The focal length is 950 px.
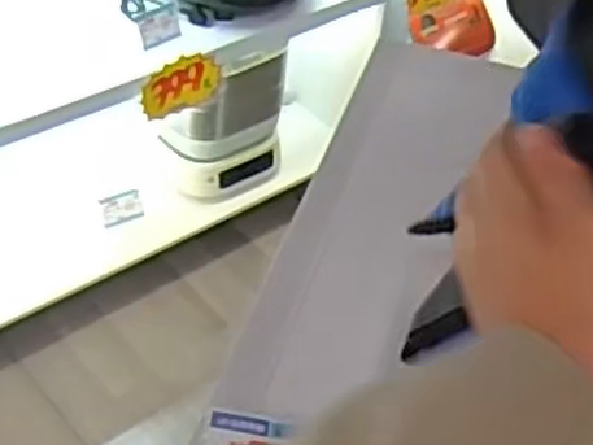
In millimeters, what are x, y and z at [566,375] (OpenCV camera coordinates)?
(91, 52, 325)

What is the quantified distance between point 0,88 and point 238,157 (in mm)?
584

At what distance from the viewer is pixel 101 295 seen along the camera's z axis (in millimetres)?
1908

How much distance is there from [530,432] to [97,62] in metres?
1.414

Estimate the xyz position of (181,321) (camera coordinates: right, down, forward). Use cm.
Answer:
(-23.3, 19.8, 191.4)

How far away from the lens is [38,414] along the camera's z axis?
5.877 feet

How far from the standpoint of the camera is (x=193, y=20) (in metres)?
1.724

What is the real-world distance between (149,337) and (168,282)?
0.120 meters

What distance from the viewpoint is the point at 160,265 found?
196.3cm

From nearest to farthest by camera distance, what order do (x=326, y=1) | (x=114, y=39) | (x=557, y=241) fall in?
1. (x=557, y=241)
2. (x=114, y=39)
3. (x=326, y=1)

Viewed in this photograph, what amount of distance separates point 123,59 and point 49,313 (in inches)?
21.19

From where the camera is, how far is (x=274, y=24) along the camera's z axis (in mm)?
1795

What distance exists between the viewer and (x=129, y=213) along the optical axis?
1.909m

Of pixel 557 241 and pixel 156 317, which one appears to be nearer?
pixel 557 241

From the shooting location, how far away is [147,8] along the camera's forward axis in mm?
1733

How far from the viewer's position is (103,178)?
1.890 meters

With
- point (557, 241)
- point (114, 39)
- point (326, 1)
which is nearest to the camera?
point (557, 241)

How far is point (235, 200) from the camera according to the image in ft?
6.477

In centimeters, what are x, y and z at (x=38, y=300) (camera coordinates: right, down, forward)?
(-50.0, 15.0, 183.8)

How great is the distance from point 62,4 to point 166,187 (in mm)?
421

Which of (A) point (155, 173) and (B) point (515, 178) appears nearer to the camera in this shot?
(B) point (515, 178)

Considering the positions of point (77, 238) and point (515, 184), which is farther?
point (77, 238)

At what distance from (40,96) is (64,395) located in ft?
1.987
